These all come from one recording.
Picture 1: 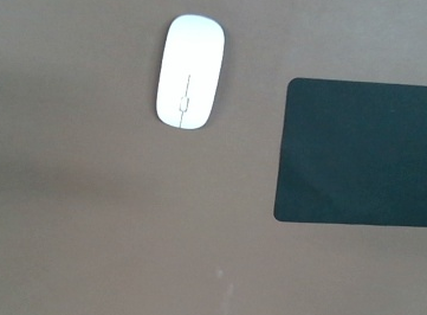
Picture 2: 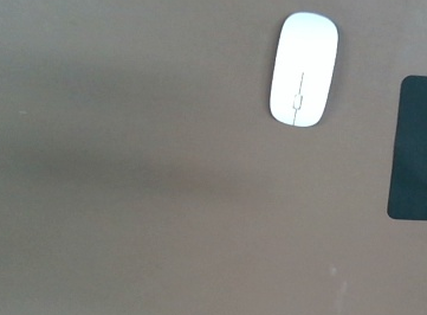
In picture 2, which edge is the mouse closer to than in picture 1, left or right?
right
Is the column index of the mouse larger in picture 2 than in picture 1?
yes
